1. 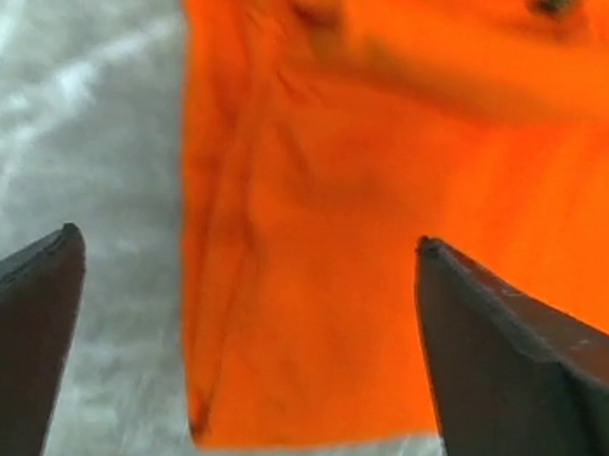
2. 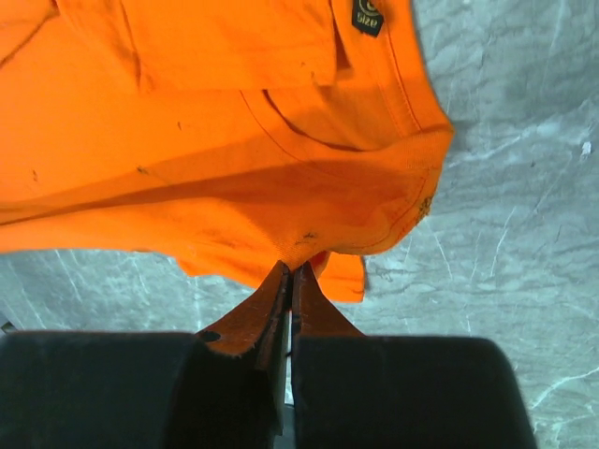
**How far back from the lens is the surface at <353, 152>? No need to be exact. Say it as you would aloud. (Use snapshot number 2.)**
twenty-one centimetres

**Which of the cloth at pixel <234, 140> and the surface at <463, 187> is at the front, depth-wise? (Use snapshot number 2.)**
the surface at <463, 187>

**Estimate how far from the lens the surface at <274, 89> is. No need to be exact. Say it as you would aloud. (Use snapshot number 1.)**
twenty-three centimetres

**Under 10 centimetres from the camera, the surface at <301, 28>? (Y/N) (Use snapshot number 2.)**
N

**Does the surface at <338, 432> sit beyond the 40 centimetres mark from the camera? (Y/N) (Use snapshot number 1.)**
N

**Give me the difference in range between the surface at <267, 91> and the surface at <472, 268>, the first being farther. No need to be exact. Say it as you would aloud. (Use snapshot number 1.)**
eleven centimetres

